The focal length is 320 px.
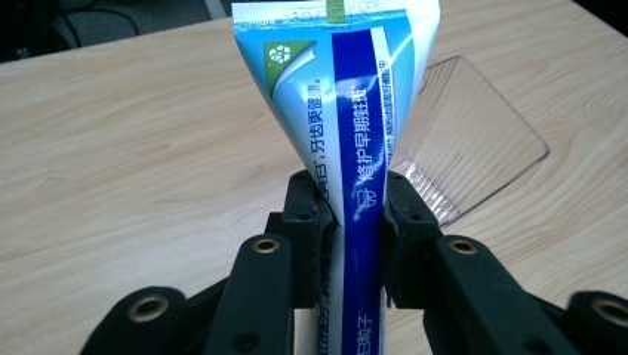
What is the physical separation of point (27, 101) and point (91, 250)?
191 millimetres

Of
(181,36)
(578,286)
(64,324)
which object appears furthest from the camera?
(181,36)

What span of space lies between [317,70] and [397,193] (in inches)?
1.59

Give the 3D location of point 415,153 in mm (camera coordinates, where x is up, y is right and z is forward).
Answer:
(23, 93, 296)

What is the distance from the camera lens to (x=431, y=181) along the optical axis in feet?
1.00

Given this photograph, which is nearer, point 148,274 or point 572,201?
point 148,274

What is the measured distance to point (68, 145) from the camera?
300 mm

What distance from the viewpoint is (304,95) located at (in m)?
0.08

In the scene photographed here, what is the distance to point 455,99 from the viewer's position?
237 millimetres

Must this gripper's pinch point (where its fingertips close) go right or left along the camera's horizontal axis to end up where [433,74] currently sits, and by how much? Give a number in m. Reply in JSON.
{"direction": "right", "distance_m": 0.073}

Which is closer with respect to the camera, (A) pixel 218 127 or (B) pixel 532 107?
(A) pixel 218 127

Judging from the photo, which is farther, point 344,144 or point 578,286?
point 578,286

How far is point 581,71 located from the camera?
0.41 metres

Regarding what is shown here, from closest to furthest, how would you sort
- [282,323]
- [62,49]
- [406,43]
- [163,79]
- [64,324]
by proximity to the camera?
[282,323] < [406,43] < [64,324] < [163,79] < [62,49]

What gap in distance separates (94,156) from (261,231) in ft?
0.57

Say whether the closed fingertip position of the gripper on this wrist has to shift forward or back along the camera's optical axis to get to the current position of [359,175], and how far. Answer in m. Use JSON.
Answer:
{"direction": "back", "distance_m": 0.029}

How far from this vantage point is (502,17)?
46.0cm

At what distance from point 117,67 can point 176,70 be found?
6.5 cm

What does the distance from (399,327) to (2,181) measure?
353mm

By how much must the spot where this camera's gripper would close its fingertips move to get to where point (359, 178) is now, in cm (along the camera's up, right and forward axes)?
(0.7, 0.2, -2.9)

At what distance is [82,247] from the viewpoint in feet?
0.83

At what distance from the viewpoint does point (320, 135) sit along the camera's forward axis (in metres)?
0.08

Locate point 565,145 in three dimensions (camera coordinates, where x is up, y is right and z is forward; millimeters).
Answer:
(35, 269, 342)

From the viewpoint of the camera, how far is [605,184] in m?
0.32

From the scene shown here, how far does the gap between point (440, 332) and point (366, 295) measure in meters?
0.02

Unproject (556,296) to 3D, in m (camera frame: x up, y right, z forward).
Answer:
(-0.096, 0.196, 0.259)

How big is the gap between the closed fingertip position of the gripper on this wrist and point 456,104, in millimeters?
171
